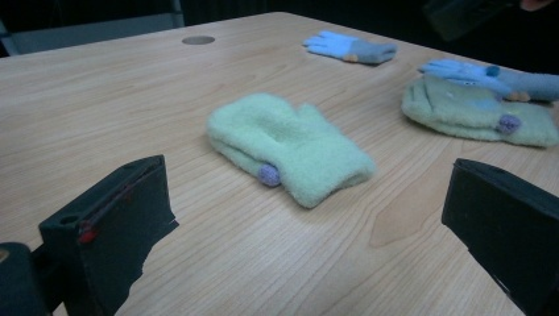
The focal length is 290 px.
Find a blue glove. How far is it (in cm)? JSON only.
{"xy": [464, 70], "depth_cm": 33.3}
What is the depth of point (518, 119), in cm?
22.7
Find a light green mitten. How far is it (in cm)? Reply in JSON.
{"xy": [290, 148], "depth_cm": 19.0}
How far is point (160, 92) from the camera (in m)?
0.291
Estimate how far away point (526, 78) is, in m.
0.299
